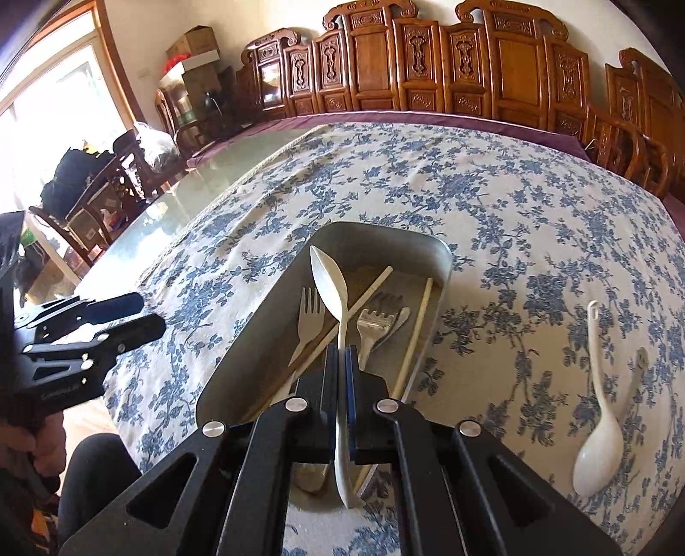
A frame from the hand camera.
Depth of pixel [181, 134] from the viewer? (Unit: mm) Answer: 1244 mm or so.
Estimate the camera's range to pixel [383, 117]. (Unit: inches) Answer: About 38.2 in from the camera.
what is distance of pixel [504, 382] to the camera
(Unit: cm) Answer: About 16.4 cm.
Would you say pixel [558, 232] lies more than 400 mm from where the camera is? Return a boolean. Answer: false
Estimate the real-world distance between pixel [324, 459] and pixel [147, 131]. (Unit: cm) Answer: 220.8 cm
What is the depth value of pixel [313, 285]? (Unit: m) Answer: The depth is 0.245 m.
